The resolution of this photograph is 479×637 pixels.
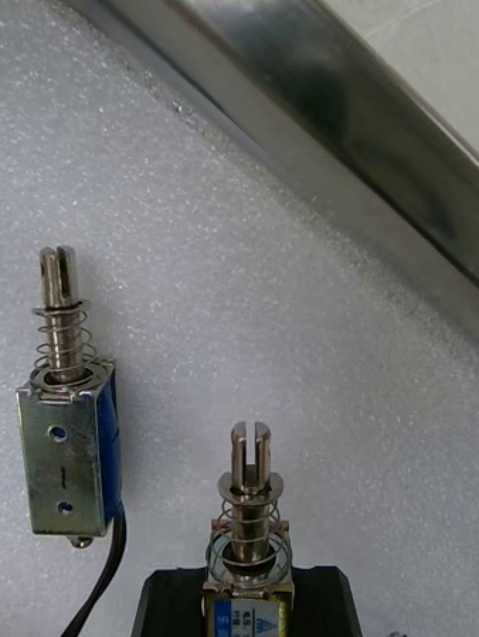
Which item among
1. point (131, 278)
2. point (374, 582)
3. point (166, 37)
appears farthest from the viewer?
point (374, 582)

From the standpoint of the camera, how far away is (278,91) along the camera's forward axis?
2.92 inches

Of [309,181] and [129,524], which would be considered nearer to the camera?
[309,181]

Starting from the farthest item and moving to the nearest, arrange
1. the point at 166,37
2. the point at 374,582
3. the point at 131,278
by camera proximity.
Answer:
the point at 374,582, the point at 131,278, the point at 166,37

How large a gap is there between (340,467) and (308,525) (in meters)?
0.02

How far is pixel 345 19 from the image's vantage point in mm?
93

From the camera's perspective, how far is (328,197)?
9.8cm

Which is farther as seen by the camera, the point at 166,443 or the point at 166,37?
the point at 166,443

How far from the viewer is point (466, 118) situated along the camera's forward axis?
98mm

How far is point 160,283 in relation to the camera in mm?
103

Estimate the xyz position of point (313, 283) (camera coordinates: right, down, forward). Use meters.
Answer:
(0.014, -0.006, 0.104)

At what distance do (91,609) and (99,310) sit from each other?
7.3 centimetres

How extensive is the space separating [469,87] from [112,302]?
75 millimetres

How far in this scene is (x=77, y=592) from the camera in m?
0.13

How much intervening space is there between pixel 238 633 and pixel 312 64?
3.44 inches

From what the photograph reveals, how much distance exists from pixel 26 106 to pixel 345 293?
64 millimetres

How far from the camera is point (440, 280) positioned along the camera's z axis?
10.2cm

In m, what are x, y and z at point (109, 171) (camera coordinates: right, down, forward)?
(-0.022, -0.025, 0.097)

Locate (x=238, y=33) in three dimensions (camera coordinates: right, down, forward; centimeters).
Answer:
(0.0, -3.7, 7.1)

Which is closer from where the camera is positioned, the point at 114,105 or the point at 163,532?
the point at 114,105

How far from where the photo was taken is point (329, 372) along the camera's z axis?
0.11 meters

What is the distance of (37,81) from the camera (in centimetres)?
9.2

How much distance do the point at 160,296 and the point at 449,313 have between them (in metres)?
0.06
